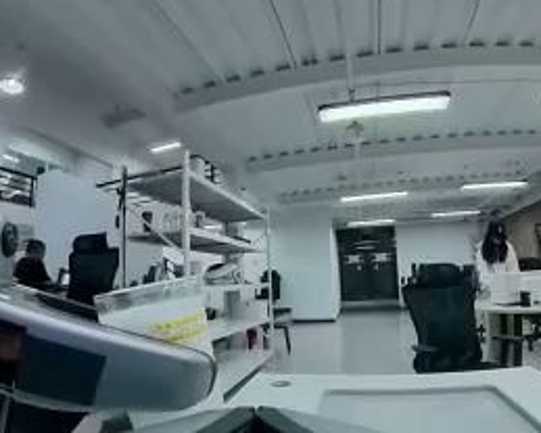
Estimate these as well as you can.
How much extra distance from the camera does the spot at pixel (280, 151) have compared with the spot at pixel (205, 128)?
0.63 meters

How much extra distance from the camera does the spot at pixel (397, 239) have compared with the spot at pixel (539, 134)?
2.00 meters

How much extra distance from the camera does the spot at pixel (239, 318) have compared with the spot at pixel (431, 404)?
2.30 meters

